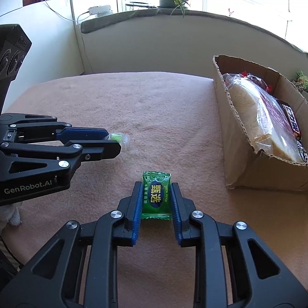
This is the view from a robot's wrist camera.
<question>quick q: the spot at (99,46) under 440 mm from the cam? (Y/N)</question>
<answer>N.</answer>
<question>So how far away from us is the open brown cardboard box at (244,151) in this picture? Answer in mm.</question>
<answer>93</answer>
<question>Camera distance of the spot at (184,84)? Answer in mm.</question>
<answer>257</answer>
<question>What distance separates the spot at (152,111) from the camera? Answer in mm.</question>
<answer>206</answer>
<question>What's the distance between the open brown cardboard box at (244,151) and the spot at (184,84)? Answer in mm.</question>
<answer>211</answer>
<question>Depth of the spot at (167,91) from the viewer? Answer in mm.</question>
<answer>242</answer>
<question>Distance of the spot at (231,187) from camera < 60 mm? (Y/N)</question>
<answer>N.</answer>
<question>Say which is more distant from the camera: the spot at (117,191) or the spot at (46,175).</question>
<answer>spot at (117,191)</answer>
